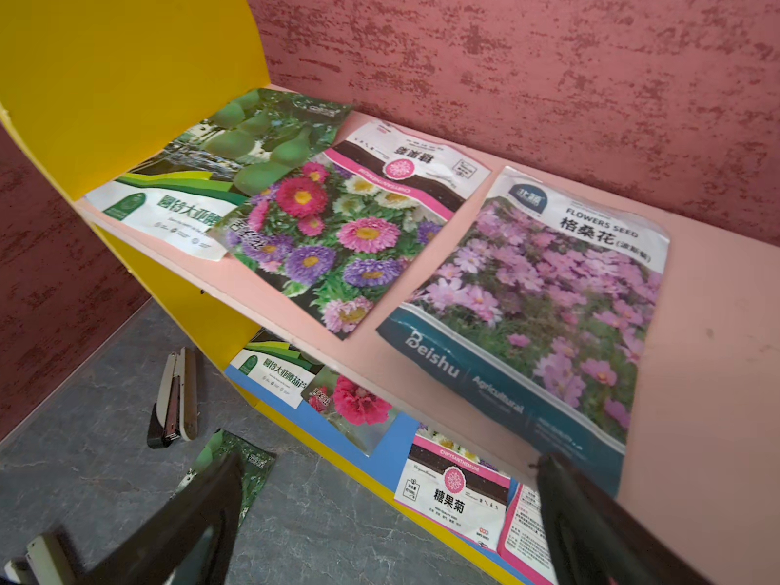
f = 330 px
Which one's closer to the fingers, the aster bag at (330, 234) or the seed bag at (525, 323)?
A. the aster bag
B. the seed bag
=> B.
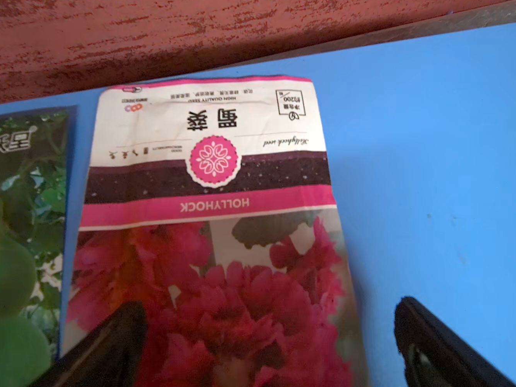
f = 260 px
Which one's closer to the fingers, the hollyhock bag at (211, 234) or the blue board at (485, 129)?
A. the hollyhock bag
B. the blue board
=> A.
